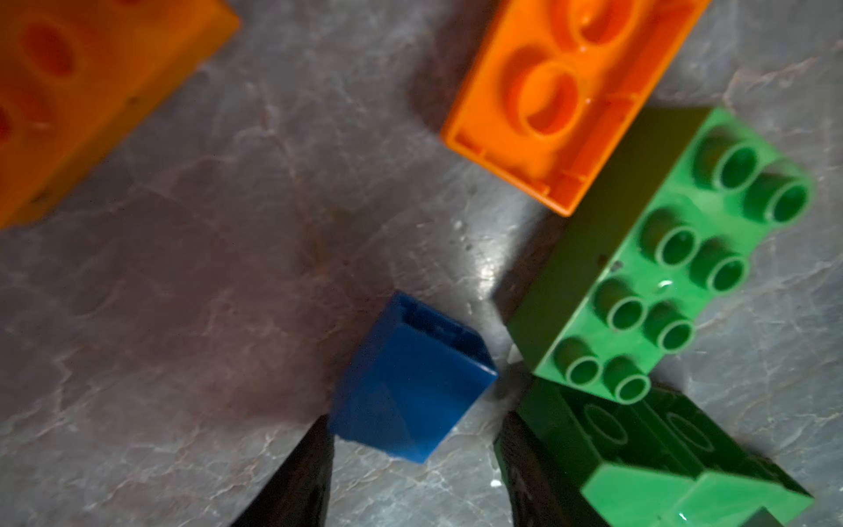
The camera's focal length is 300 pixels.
Question: Which side of the glossy blue brick located at [419, 370], left or right as the camera sees it, would you poke so that it slides farther from the orange brick located at [572, 61]?
(1) right
(2) left
Answer: 1

Question: After a 180-degree roll of the camera about its lens axis, is the glossy blue brick located at [419, 370] pictured to the left or right of the orange brick located at [572, 61]?
(1) right
(2) left
Answer: 1

Question: As the camera sees it, are both 'the gripper isn't left of the green brick located at [695, 189]' and 'the green brick located at [695, 189] isn't right of the gripper' true?
(1) yes
(2) no
Answer: 2

Question: To make the centring error on the green brick located at [695, 189] worse, should the camera be rotated right or left?
(1) right
(2) left
Answer: 2

